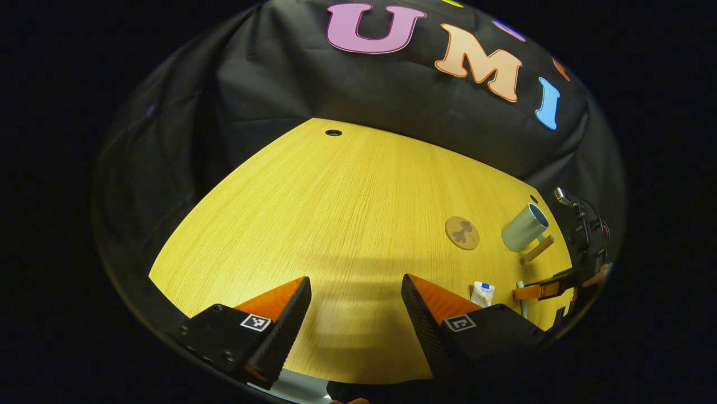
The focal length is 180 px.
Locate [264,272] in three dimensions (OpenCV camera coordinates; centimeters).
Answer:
(-11.9, 9.5, 18.9)

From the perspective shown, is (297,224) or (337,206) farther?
(337,206)

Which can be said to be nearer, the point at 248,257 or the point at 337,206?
the point at 248,257

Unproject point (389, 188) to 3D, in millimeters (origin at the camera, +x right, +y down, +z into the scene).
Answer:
(61, -41, 356)

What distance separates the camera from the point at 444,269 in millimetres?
237

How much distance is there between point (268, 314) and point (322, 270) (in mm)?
136

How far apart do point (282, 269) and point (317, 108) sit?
0.609 m

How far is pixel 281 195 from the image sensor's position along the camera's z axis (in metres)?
0.288

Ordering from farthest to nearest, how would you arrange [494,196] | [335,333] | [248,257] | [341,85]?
[341,85] → [494,196] → [248,257] → [335,333]

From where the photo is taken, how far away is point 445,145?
57.7 centimetres

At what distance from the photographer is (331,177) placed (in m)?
0.349

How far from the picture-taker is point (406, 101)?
18.76 inches

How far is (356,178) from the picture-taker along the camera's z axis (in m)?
0.361

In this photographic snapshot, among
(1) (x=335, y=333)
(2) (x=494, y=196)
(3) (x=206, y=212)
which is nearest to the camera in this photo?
(1) (x=335, y=333)

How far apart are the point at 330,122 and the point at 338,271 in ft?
1.894

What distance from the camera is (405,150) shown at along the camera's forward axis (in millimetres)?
506

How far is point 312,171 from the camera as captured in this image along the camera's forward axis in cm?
35.0

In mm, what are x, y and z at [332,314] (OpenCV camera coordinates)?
(-30, 142, 171)

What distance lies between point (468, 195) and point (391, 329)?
385 millimetres

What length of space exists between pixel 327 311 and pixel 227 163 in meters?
0.807

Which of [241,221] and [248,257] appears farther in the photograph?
[241,221]

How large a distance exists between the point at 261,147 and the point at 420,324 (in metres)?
0.773

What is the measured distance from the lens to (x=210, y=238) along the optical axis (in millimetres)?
197
